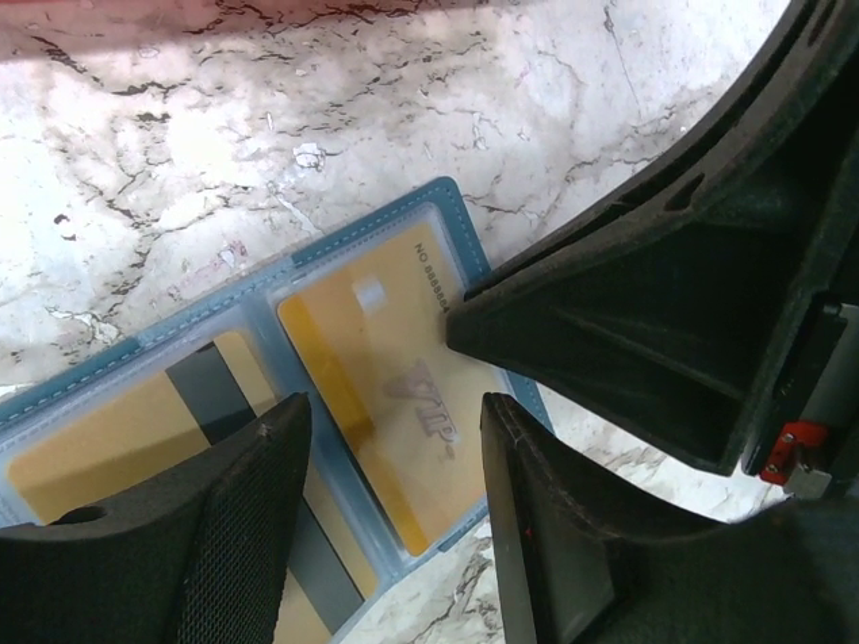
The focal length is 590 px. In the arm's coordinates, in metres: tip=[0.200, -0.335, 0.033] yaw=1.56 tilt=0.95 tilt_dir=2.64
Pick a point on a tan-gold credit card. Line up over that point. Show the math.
Tan-gold credit card: at (200, 399)
Going straight down, the gripper lands at: (364, 395)
Error right in the picture ≈ -0.044 m
Error up in the picture ≈ 0.004 m
Picture right, in the arm's axes = (cos(yaw), sin(yaw)) = (cos(1.56), sin(1.56)) = (0.011, 1.000)
Picture up, in the arm's axes = (-sin(yaw), cos(yaw)) = (-1.000, 0.011)
Move = error right · picture right + error up · picture up = -0.044 · (0.011, 1.000) + 0.004 · (-1.000, 0.011) = (-0.004, -0.044) m
New position = tip + move = (0.200, -0.335) + (-0.004, -0.044) = (0.196, -0.379) m
Length of the move = √((-0.004)² + (-0.044)²) = 0.044 m
Already lined up (within 0.02 m)? 0.044 ≥ 0.02, so no
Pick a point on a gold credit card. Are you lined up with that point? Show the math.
Gold credit card: at (403, 388)
Going straight down, the gripper lands at: (364, 395)
Error right in the picture ≈ 0.013 m
Error up in the picture ≈ 0.000 m
Picture right, in the arm's axes = (cos(yaw), sin(yaw)) = (cos(1.56), sin(1.56)) = (0.011, 1.000)
Picture up, in the arm's axes = (-sin(yaw), cos(yaw)) = (-1.000, 0.011)
Move = error right · picture right + error up · picture up = 0.013 · (0.011, 1.000) + 0.000 · (-1.000, 0.011) = (0.000, 0.013) m
New position = tip + move = (0.200, -0.335) + (0.000, 0.013) = (0.200, -0.322) m
Length of the move = √(0.000² + 0.013²) = 0.013 m
Lined up (within 0.02 m)? 0.013 < 0.02, so yes
